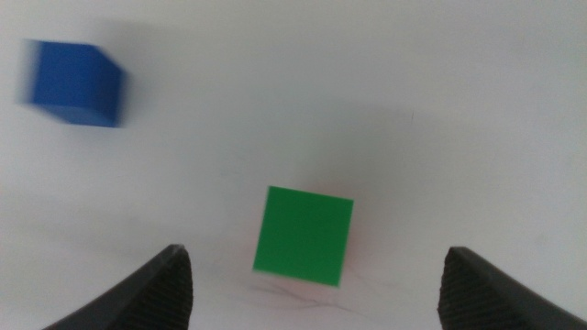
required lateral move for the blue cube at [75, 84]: left
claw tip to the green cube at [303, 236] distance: 0.120 m
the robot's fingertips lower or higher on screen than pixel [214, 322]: higher
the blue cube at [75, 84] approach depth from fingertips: 0.217 m
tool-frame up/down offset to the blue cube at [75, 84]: 0.018 m up
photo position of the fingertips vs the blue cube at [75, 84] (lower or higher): lower
